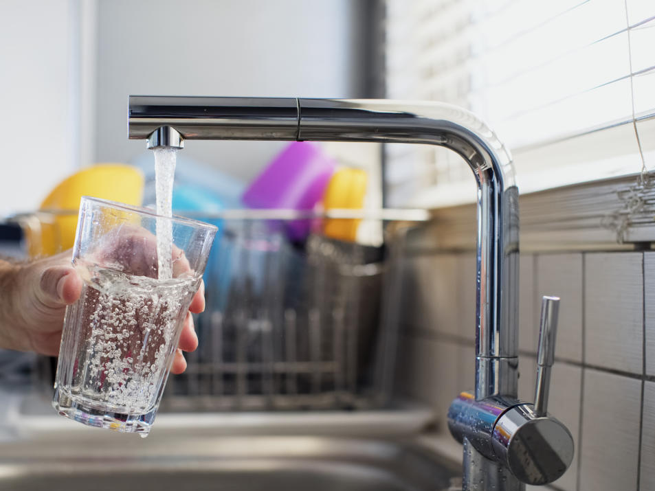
How far from the camera would you say the metal dish rack wire is? Roughly is fine. 40 in
From where this photo was taken, how far away is the purple bowl seen at (292, 183)? Roughly is fine. 41 in
Could you estimate how far the faucet lever is from the camera? Roughly is fine. 26 in
The chrome kitchen faucet is how far from the camera? Roughly is fine. 26 in
Of the yellow bowl seen at (69, 200) and the clear glass of water seen at (126, 311), is the latter farther from the camera? no
